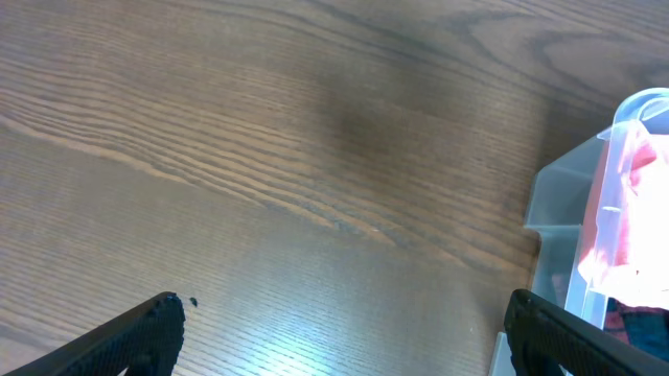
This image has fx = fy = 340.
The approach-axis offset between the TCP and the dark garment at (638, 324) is 10.8 cm.
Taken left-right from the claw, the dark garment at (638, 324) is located 22.3 cm right.
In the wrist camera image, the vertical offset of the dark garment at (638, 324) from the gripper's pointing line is 12.6 cm down.
